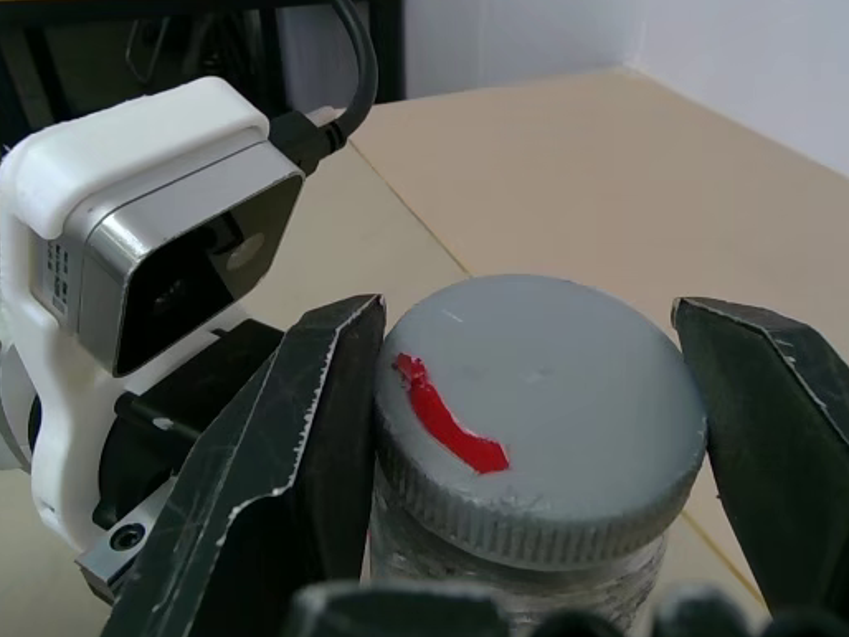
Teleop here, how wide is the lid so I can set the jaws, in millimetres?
about 43 millimetres
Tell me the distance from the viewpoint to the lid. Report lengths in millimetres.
about 84 millimetres
